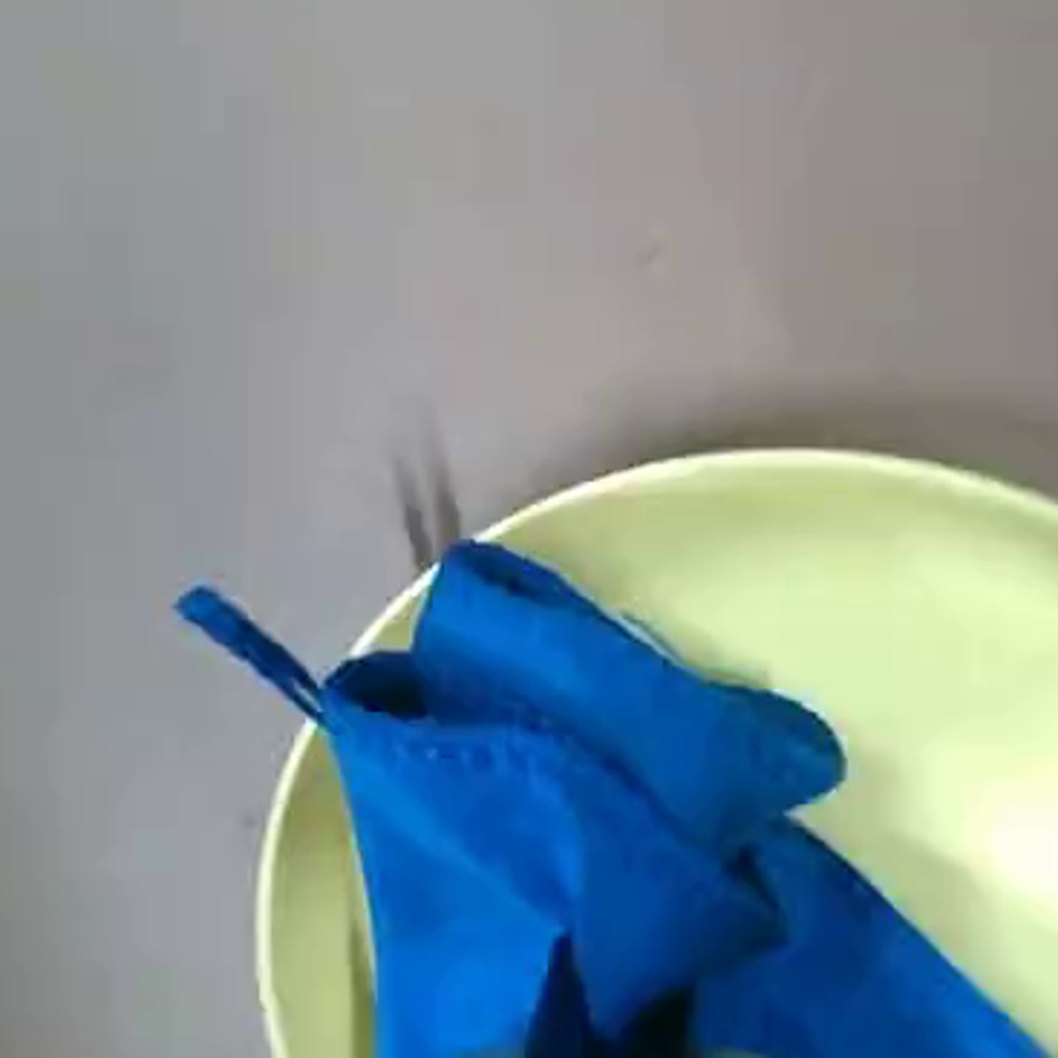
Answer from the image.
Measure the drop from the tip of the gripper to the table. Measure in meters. 0.038
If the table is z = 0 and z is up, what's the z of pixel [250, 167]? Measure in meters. 0.000
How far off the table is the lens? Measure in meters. 0.173
